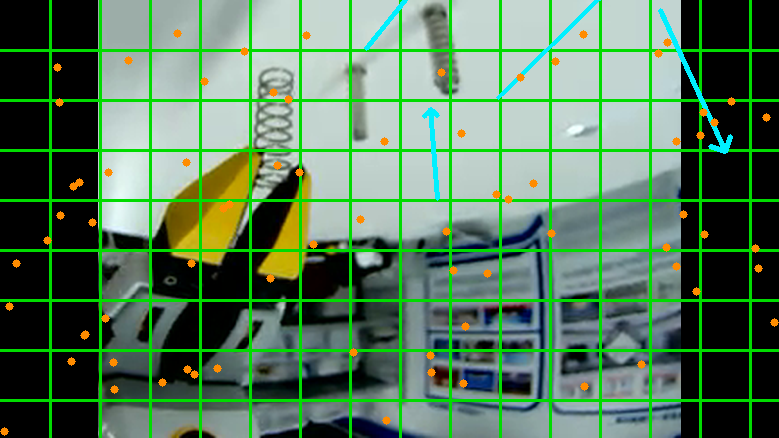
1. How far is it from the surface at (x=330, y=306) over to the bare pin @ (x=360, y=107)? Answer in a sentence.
The surface at (x=330, y=306) and the bare pin @ (x=360, y=107) sit about 3.59 m from each other.
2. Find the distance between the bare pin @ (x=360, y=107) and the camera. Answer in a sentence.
The estimated depth of the bare pin @ (x=360, y=107) from the camera is 0.27 m.
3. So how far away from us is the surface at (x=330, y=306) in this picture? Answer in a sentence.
The camera sees the surface at (x=330, y=306) at a depth of 3.69 m.
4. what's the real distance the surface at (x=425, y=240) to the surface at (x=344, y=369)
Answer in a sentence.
The surface at (x=344, y=369) lies at a distance from the surface at (x=425, y=240) of about 1.85 m.
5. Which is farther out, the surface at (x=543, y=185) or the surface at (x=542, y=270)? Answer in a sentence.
Of the surface at (x=543, y=185) and the surface at (x=542, y=270), the one sitting further away is the surface at (x=542, y=270).
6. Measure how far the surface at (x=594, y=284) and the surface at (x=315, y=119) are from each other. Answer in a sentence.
The distance from the surface at (x=594, y=284) to the surface at (x=315, y=119) is 2.09 m.
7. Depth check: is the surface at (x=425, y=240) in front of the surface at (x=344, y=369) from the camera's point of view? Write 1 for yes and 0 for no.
1
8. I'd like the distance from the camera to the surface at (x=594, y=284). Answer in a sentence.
Along the camera's viewing axis, the surface at (x=594, y=284) is 1.95 m out.
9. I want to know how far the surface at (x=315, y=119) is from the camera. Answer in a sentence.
Measured from the camera, the surface at (x=315, y=119) is 0.36 m away.
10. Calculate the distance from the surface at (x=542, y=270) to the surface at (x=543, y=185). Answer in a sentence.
The distance separating the surface at (x=542, y=270) and the surface at (x=543, y=185) is roughly 1.64 m.
